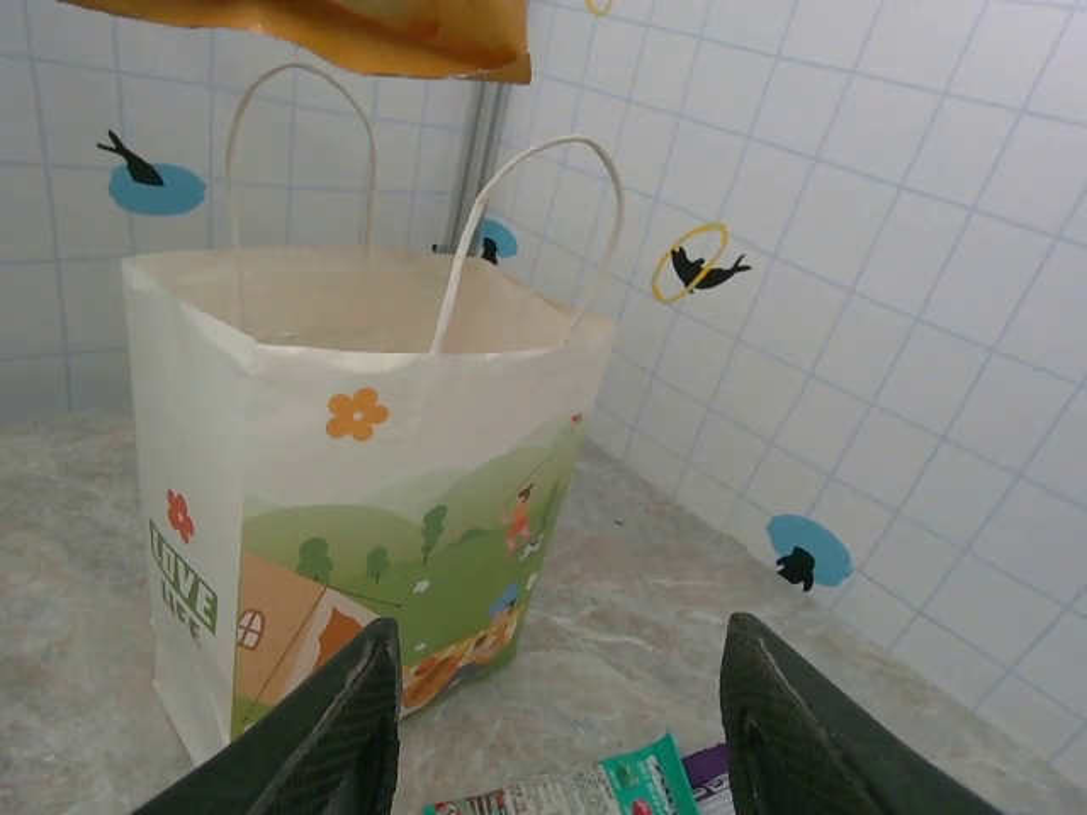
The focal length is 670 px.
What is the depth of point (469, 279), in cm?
42.6
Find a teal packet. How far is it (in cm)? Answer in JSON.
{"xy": [578, 792], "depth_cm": 36.9}
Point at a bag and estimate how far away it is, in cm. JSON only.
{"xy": [357, 493], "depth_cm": 28.8}
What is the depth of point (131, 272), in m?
0.287
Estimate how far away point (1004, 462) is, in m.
0.536
